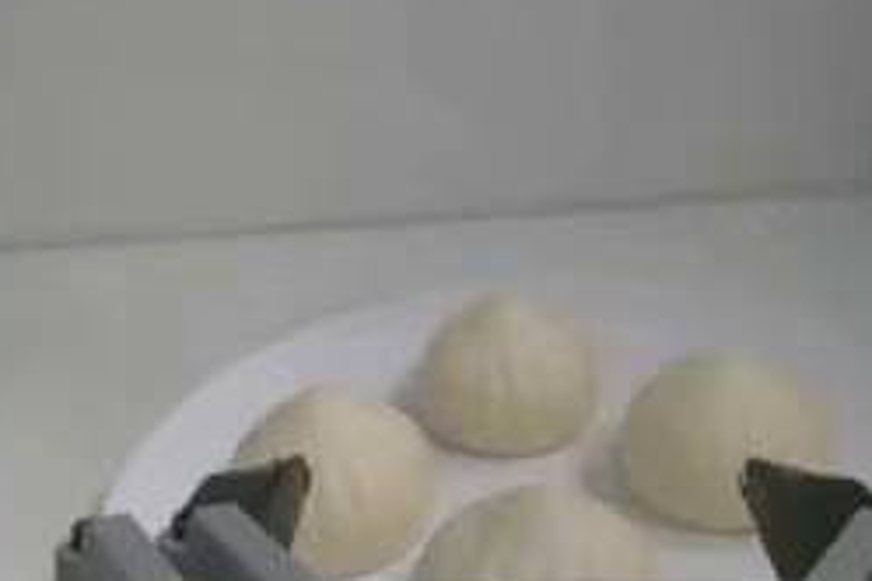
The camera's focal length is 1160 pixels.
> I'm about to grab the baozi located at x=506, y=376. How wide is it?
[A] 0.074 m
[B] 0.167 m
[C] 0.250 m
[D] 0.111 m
A
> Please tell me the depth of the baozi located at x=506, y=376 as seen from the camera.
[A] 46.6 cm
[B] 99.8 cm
A
